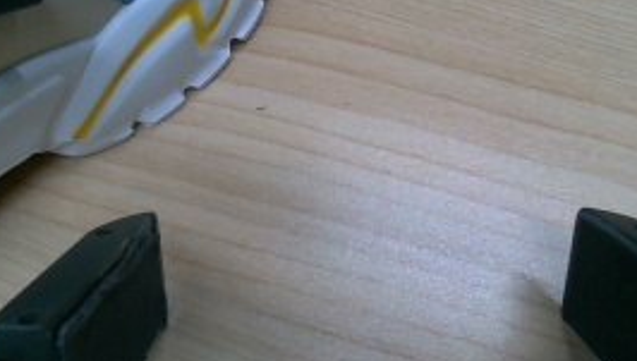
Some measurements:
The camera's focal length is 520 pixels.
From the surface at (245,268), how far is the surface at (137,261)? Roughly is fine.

Just about 3 cm.

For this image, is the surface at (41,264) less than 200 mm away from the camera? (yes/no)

yes

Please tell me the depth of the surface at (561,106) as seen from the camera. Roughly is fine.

13 cm.

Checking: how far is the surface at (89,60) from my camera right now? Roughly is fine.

That's 11 cm.

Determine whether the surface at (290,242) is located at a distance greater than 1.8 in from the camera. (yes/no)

yes

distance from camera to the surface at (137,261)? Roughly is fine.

About 8 cm.

